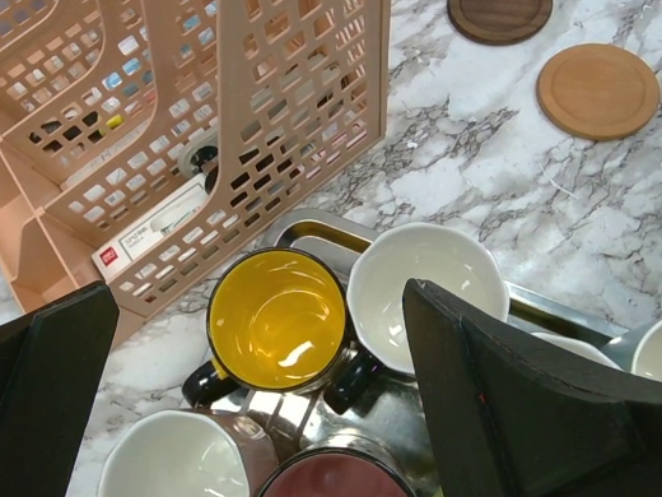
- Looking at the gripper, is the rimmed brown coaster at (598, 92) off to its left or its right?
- Hmm, right.
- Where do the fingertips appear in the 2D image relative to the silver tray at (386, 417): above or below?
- In the 2D image, the fingertips are above the silver tray at (386, 417).
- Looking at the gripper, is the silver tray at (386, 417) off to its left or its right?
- Hmm, right.
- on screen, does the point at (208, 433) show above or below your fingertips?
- In the photo, the point at (208, 433) is below the fingertips.
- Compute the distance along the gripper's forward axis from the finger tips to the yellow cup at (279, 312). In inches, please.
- 5 inches from the fingertips.
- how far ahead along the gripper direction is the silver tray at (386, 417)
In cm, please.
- Close to 4 centimeters.
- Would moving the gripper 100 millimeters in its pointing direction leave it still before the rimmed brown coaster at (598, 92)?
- Yes
